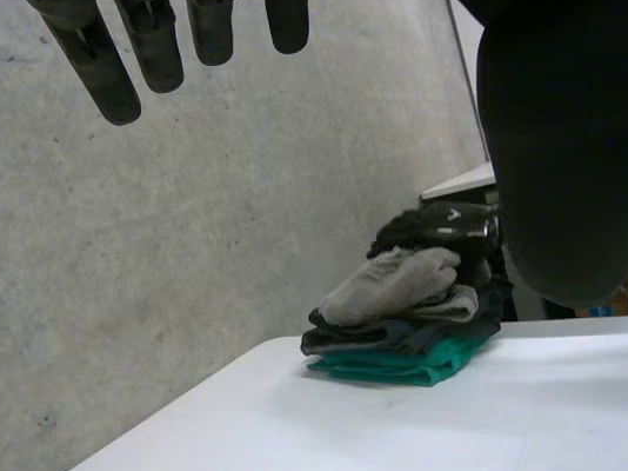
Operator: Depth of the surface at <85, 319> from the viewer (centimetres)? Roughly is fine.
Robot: 66 centimeters
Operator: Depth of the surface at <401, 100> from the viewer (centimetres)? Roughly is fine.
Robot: 174 centimeters
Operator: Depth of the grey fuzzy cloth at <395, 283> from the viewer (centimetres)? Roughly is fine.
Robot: 57 centimeters
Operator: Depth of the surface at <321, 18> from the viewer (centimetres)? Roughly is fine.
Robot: 134 centimeters
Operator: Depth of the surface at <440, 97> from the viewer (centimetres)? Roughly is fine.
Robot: 212 centimeters
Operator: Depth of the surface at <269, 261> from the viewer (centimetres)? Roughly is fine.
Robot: 101 centimeters
